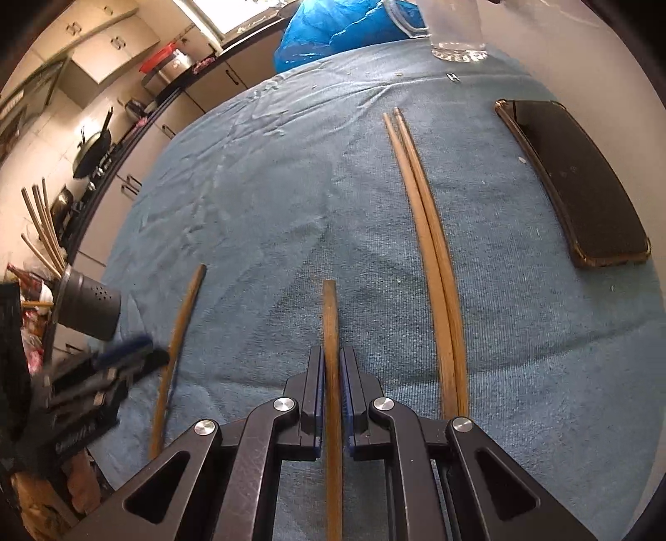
Prompt: What's the camera depth reading for the spot at (500,247) in cm?
Response: 11.5

Prompt: The spot at (425,325) vs the spot at (237,202), which is nearer the lens?
Response: spot at (425,325)

Prompt: Tell me the distance from the viewpoint to the spot at (327,172). Use cm.
Response: 18.4

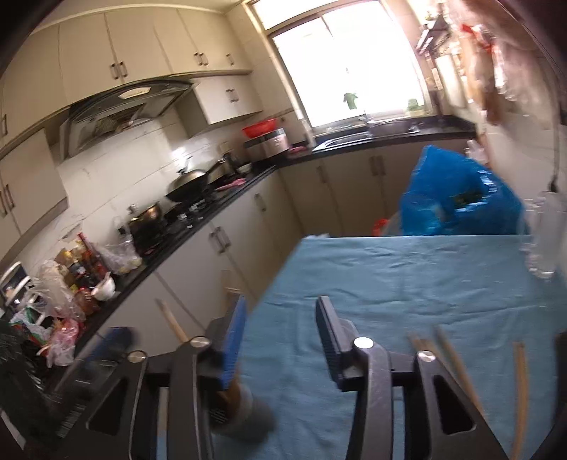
Prompt: What's the camera depth reading for the spot at (448,244) in cm?
Response: 37.3

Prompt: The spot at (346,371) vs the spot at (165,230), which is nearer the lens?
Response: spot at (346,371)

Prompt: Tell me the distance from the viewpoint to the spot at (339,177). Use cm.
Response: 138.4

